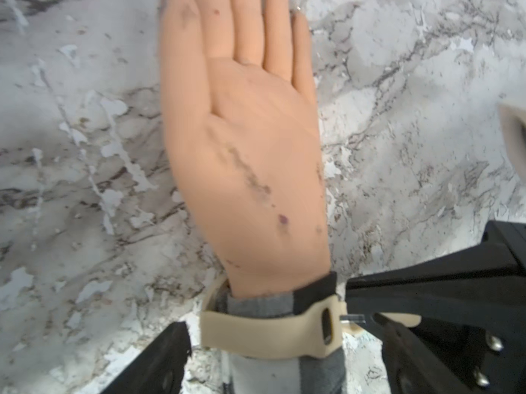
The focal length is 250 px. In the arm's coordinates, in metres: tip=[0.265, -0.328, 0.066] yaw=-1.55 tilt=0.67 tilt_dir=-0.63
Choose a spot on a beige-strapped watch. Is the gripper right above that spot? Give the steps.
Beige-strapped watch: pixel (263, 331)
Spot straight below the gripper: (274, 323)
Offset right in the picture: about -0.004 m
Offset up in the picture: about -0.003 m
Picture right, in the arm's axes = (cos(yaw), sin(yaw)) = (cos(-1.55), sin(-1.55)) = (0.021, -1.000)
Picture up, in the arm's axes = (-sin(yaw), cos(yaw)) = (1.000, 0.021)
Move = offset right * picture right + offset up * picture up = -0.004 * (0.021, -1.000) + (-0.003) * (1.000, 0.021) = (-0.003, 0.004) m
New position = tip + move = (0.265, -0.328) + (-0.003, 0.004) = (0.262, -0.324) m
Length of the move = sqrt((-0.003)^2 + 0.004^2) = 0.005 m
Lined up (within 0.02 m)? 0.005 < 0.02, so yes
